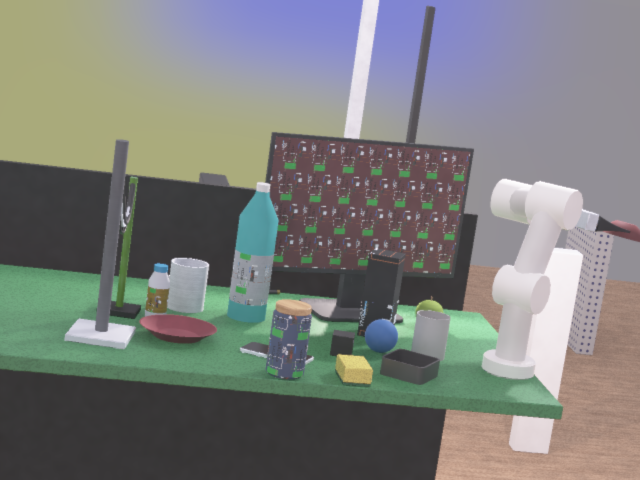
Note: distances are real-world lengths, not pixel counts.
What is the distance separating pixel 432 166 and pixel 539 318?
1.638 meters

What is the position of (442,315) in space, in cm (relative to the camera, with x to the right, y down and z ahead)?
(27.1, 16.7, 331.1)

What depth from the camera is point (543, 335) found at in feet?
16.712

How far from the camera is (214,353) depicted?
309.8 cm

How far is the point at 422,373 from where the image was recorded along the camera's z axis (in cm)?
307.7

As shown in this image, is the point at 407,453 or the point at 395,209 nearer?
the point at 395,209

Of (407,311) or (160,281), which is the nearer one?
(160,281)

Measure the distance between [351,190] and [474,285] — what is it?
4234 mm

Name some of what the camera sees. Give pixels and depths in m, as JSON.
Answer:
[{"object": "bowl", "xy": [631, 228], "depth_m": 3.525}, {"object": "mug", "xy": [431, 333], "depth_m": 3.254}]

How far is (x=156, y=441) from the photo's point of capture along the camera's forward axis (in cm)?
395.0

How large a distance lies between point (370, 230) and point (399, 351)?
448 mm

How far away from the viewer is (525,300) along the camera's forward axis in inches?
125.13

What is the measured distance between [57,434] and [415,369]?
1.237 m

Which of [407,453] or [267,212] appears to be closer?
[267,212]

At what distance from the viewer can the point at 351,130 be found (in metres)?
6.556

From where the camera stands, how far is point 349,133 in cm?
655.8

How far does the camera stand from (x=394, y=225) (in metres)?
3.573

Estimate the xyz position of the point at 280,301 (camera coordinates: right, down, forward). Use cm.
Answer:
(-7.9, 12.3, 299.9)
